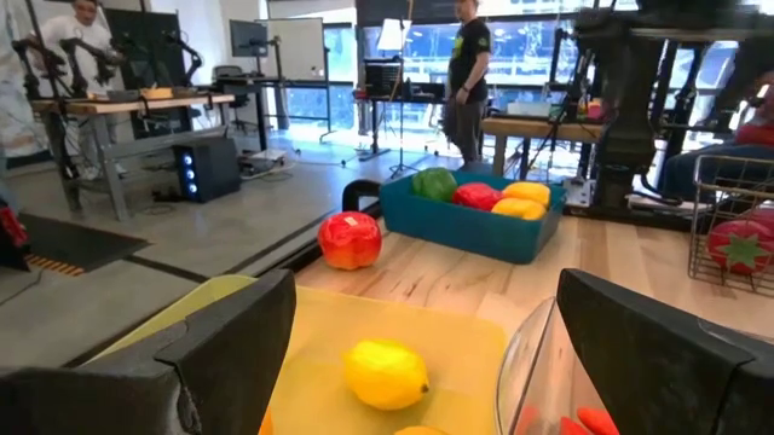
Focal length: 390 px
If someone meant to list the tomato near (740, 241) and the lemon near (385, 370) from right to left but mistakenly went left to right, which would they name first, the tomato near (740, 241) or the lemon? the lemon
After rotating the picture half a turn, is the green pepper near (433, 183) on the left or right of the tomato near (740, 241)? right
